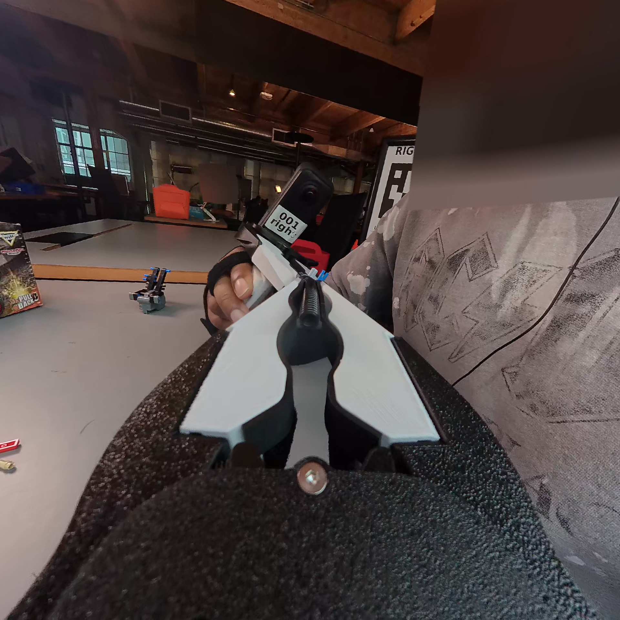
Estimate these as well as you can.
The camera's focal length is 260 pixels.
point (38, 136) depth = 3428 mm
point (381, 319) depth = 442 mm
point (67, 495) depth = 196 mm
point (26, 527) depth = 175 mm
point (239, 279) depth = 201 mm
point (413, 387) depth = 76 mm
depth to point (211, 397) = 72 mm
